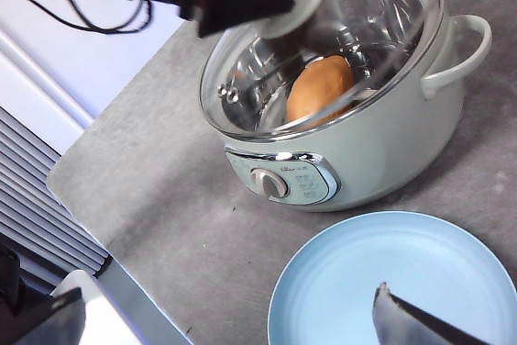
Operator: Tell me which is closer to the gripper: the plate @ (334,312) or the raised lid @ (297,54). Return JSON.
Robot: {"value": "plate"}
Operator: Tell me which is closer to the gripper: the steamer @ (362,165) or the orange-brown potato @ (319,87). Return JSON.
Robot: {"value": "steamer"}
